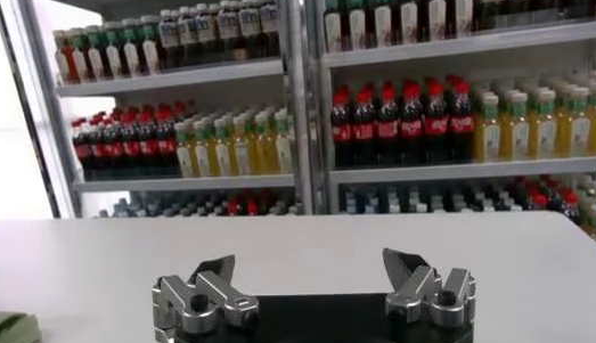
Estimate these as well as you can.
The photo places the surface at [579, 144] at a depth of 101.0 centimetres.
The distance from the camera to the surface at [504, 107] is 108.4 centimetres.
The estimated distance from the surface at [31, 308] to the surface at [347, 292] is 41.1 centimetres.
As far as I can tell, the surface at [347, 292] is 44.7 centimetres from the camera.
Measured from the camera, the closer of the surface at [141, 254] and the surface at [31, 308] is the surface at [31, 308].
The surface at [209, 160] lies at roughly 128.5 centimetres from the camera.
